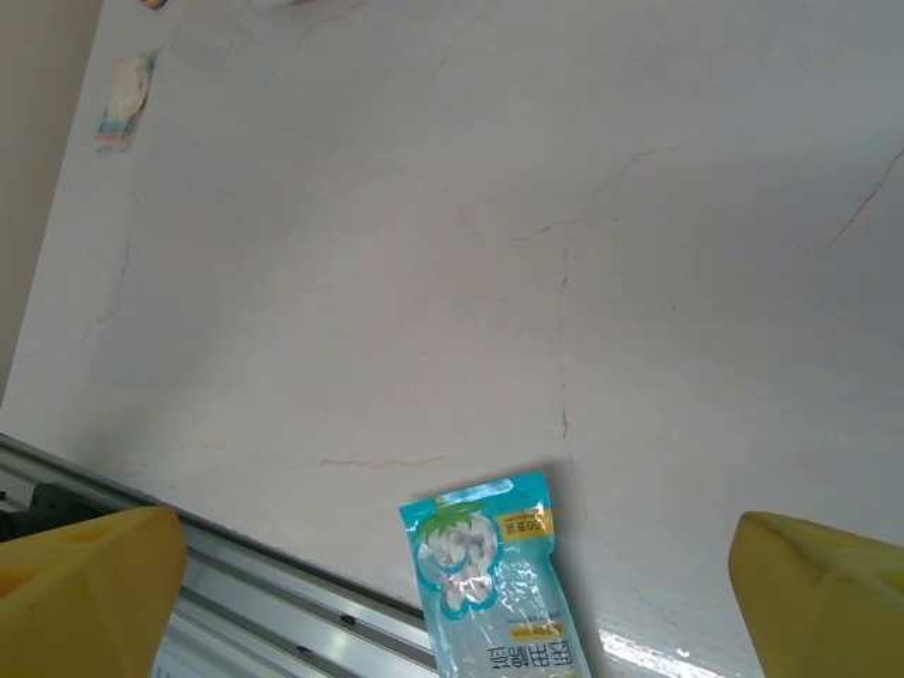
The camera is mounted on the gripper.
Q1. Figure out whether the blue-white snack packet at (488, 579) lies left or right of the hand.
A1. right

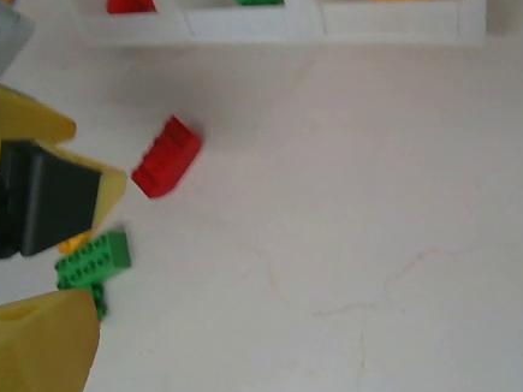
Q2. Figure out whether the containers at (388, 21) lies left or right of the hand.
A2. right

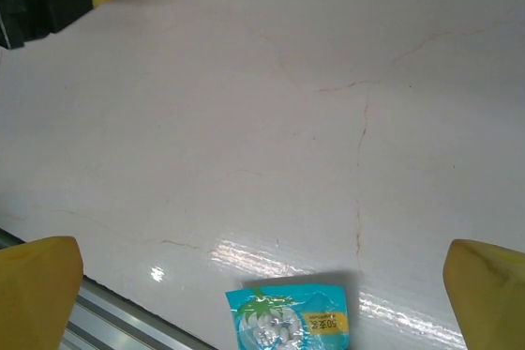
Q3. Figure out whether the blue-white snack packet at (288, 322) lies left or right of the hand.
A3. right

